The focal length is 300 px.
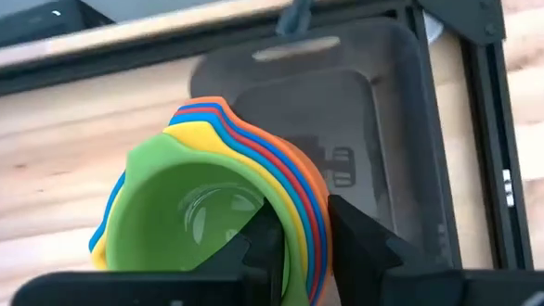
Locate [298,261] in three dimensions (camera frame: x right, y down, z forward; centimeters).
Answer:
(0.7, 3.0, 8.3)

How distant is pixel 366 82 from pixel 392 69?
23 millimetres

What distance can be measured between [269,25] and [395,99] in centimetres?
12.1

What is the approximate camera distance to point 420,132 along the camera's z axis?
9.41 inches

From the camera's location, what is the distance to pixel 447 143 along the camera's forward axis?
0.250 m

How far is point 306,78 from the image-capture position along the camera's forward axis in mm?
256

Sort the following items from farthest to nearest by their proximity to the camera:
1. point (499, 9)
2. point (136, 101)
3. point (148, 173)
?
1. point (136, 101)
2. point (499, 9)
3. point (148, 173)

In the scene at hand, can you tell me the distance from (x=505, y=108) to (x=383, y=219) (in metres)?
0.129

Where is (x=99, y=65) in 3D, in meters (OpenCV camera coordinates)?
(-0.149, -0.076, 0.262)

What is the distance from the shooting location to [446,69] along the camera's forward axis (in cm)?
24.6

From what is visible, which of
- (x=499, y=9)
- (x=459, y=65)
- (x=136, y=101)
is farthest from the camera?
(x=136, y=101)

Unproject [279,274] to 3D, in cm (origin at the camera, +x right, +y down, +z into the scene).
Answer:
(0.2, 3.4, 8.2)

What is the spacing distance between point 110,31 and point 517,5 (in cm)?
34.1

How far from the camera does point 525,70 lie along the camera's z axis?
241 millimetres

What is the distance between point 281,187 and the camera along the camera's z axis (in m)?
0.087

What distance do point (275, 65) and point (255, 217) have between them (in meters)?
0.197

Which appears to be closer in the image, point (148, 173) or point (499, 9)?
point (148, 173)

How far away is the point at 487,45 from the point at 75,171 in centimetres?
36.6

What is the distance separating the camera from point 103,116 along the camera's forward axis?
27.4 cm

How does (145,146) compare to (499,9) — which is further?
(499,9)

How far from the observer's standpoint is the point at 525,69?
0.241 metres

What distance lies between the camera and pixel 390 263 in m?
0.060
